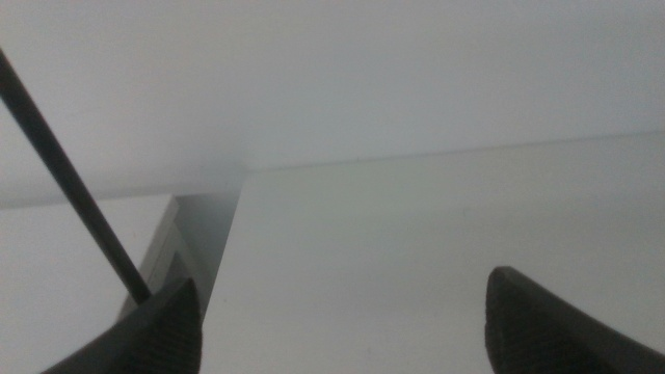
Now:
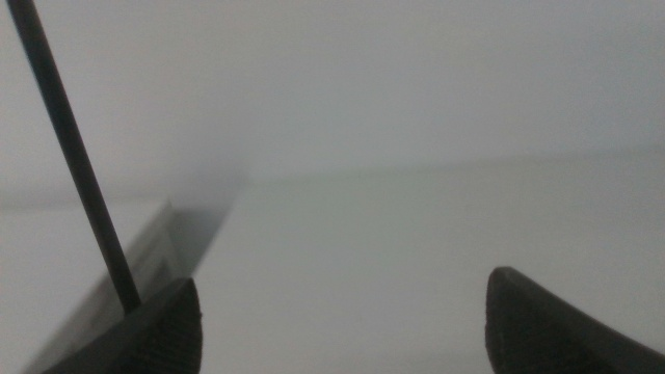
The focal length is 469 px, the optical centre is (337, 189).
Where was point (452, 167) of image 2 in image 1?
[451, 150]
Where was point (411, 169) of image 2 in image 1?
[410, 154]
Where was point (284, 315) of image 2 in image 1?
[302, 344]
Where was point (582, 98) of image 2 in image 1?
[584, 82]
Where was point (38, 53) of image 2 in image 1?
[34, 133]
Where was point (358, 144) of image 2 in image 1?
[357, 133]
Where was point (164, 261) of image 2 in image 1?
[176, 254]
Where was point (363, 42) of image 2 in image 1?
[359, 36]
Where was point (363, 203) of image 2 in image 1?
[365, 199]
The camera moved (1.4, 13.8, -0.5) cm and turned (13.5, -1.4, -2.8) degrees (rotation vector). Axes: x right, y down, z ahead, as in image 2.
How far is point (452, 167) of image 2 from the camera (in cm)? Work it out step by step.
Match in image 1: (451, 150)
Lens distortion: small
Corrected for the turn = (451, 150) rotated by (-13.5, 1.4, 2.8) degrees = (463, 267)
Disparity in y = 267 - 167 = 100 px
Pixels from centre = 267 - 189 = 78 px
Depth = (focal length * move down - pixels from centre * move ahead) / disparity = (469 * 13.8 - 78 * (-0.5)) / 100 = (6472.2 - (-39)) / 100 = 6511.2 / 100 = 65.1 cm
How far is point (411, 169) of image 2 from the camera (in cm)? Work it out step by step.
Match in image 1: (410, 154)
Lens distortion: small
Corrected for the turn = (410, 154) rotated by (-13.5, 1.4, 2.8) degrees = (422, 269)
Disparity in y = 269 - 169 = 100 px
Pixels from centre = 269 - 189 = 80 px
Depth = (focal length * move down - pixels from centre * move ahead) / disparity = (469 * 13.8 - 80 * (-0.5)) / 100 = (6472.2 - (-40)) / 100 = 6512.2 / 100 = 65.1 cm
